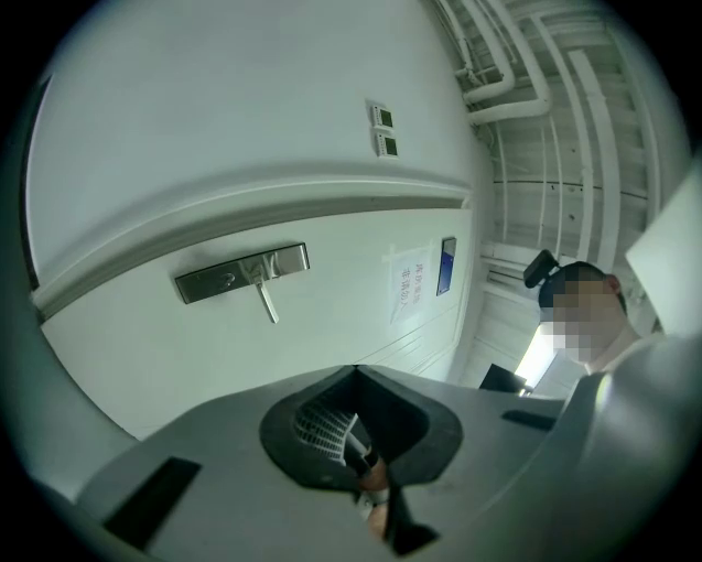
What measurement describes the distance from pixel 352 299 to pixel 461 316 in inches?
35.55

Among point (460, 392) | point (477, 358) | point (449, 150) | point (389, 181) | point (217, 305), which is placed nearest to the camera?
point (460, 392)

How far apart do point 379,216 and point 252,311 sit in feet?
1.626

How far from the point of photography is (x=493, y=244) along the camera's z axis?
1.039 metres

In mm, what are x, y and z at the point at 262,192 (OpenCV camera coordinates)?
(-228, -229, 372)

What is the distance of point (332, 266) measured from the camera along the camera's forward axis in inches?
19.69

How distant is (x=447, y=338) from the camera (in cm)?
98.6

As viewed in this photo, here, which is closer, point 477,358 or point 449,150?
point 449,150

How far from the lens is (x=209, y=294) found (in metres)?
0.352

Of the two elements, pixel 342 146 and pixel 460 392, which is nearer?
pixel 460 392

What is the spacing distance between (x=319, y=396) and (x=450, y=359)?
1.419 metres

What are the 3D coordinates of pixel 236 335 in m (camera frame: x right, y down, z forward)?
(-0.326, 0.154, 0.407)

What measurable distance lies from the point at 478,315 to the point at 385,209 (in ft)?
4.437

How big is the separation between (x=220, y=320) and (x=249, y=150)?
46.1 cm

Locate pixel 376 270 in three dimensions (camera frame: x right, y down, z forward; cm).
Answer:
(9.0, -3.7, 58.4)

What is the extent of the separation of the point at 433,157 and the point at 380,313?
0.778 meters

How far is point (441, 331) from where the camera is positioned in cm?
91.2

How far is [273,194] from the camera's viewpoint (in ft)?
1.266

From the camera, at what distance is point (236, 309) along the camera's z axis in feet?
1.306

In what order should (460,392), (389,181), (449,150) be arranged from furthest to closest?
1. (449,150)
2. (389,181)
3. (460,392)

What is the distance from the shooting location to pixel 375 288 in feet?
1.964

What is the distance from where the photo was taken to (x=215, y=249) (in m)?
0.334

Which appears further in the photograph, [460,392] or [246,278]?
[246,278]
